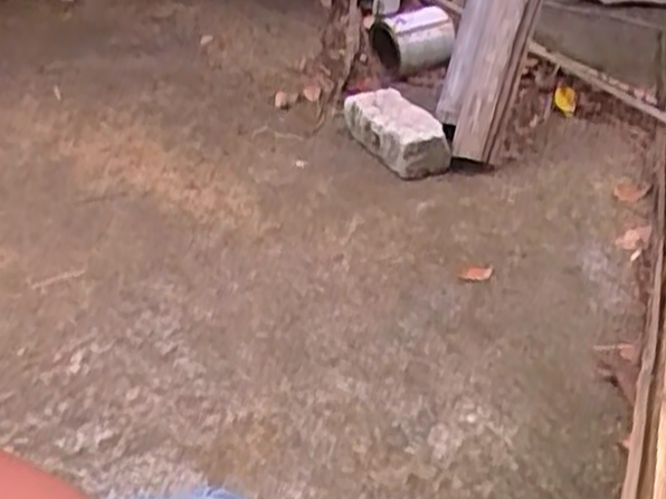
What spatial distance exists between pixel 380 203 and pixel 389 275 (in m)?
0.17

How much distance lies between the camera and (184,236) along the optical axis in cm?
122.2

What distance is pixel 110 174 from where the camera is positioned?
135.1cm

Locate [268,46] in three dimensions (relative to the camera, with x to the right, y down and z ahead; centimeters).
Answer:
(-12.1, -38.6, 165.3)

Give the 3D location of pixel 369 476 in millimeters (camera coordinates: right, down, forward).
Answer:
(36, 225, 850)

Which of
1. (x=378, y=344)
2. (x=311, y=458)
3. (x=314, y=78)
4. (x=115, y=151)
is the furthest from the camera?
(x=314, y=78)

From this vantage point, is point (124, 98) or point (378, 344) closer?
point (378, 344)

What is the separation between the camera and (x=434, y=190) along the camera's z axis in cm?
128.8

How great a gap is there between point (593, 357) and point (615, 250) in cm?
21.6

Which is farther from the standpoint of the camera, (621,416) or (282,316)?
(282,316)

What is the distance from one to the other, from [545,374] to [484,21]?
1.979 ft

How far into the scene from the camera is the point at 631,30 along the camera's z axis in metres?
1.81

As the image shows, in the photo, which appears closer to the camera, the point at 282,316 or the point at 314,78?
the point at 282,316

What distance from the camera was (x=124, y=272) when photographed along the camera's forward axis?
1149 mm

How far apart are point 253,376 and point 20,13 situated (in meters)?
1.30

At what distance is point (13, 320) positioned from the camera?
3.519 feet

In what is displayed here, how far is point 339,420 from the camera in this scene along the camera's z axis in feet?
3.00

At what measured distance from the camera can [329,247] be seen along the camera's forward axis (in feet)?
3.86

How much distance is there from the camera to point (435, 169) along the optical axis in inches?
51.09

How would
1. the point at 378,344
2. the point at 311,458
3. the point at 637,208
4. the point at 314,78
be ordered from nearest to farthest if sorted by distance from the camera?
the point at 311,458 < the point at 378,344 < the point at 637,208 < the point at 314,78

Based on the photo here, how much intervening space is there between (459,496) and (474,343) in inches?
8.45

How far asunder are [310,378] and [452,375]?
159 millimetres

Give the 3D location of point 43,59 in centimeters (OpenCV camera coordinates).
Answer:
(-56.0, -36.8, 171.9)
